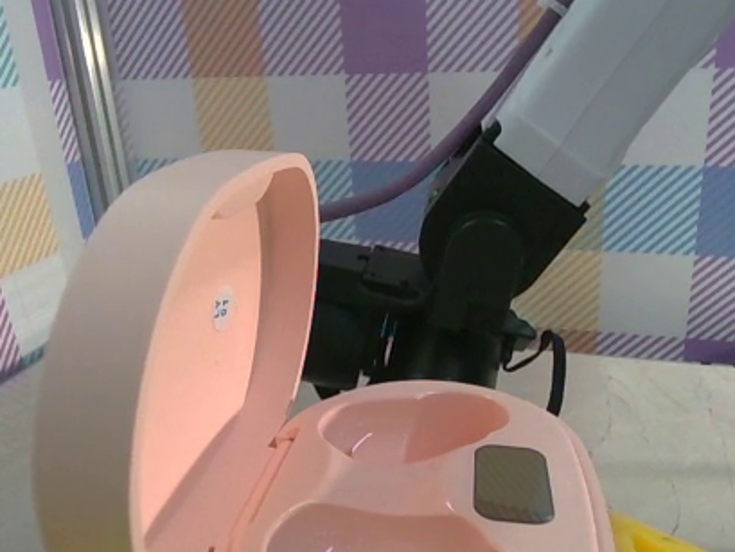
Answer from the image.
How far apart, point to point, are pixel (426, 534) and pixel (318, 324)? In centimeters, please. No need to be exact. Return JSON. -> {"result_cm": 27}
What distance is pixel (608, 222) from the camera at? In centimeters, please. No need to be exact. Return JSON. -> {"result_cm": 69}
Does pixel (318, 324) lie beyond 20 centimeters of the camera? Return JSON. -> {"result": true}
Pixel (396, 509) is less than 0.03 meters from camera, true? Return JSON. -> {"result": false}
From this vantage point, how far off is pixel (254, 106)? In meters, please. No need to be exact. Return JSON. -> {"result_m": 0.77}
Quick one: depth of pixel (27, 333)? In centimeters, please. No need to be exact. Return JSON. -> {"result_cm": 76}
